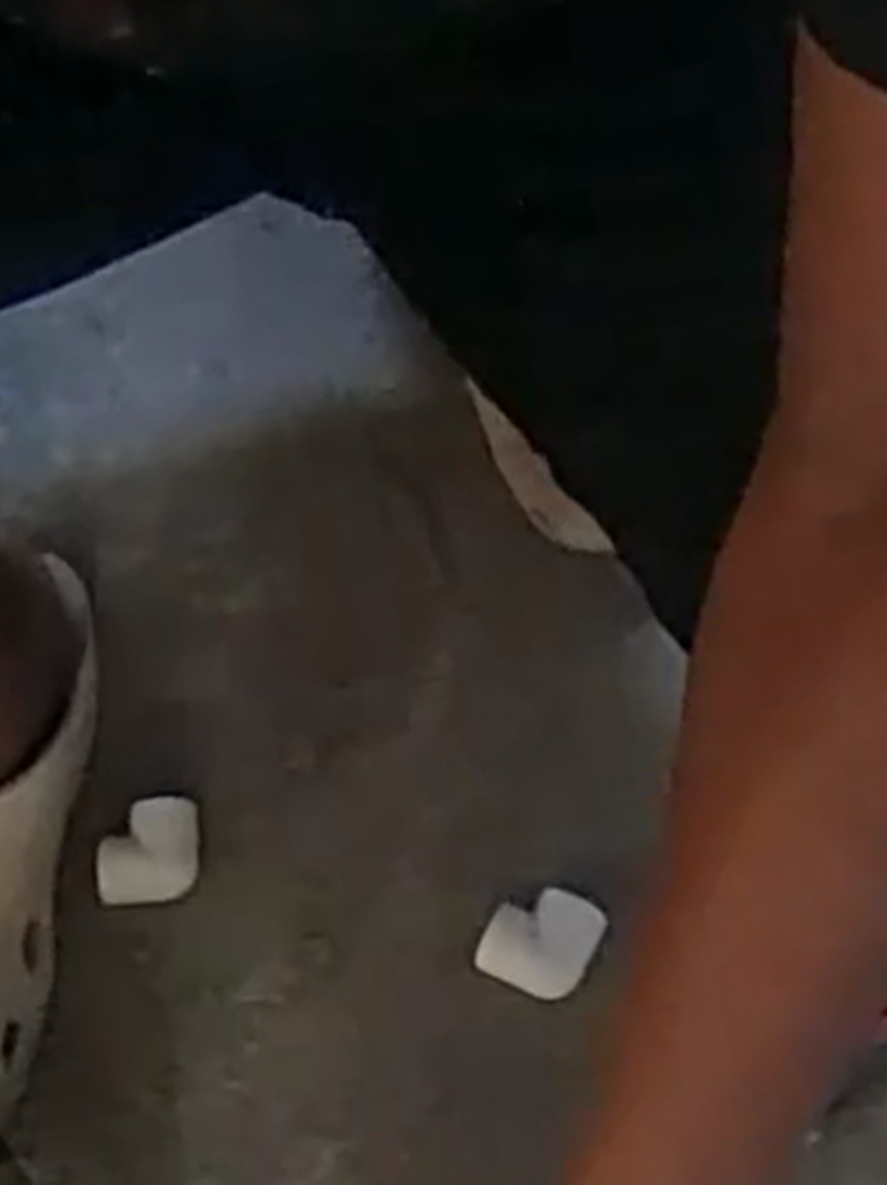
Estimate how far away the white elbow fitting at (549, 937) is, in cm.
68.7
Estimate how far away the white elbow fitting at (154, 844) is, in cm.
70.9
